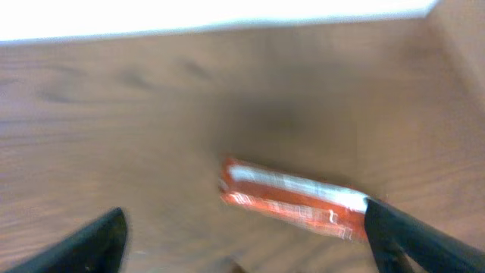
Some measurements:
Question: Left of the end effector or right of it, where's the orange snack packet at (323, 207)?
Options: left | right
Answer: right

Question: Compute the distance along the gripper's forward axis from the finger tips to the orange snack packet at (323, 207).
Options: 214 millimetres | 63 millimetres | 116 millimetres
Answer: 116 millimetres

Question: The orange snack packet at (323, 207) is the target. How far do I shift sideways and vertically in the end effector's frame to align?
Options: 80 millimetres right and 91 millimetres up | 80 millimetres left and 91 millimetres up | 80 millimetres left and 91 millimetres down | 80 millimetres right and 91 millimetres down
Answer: 80 millimetres right and 91 millimetres down

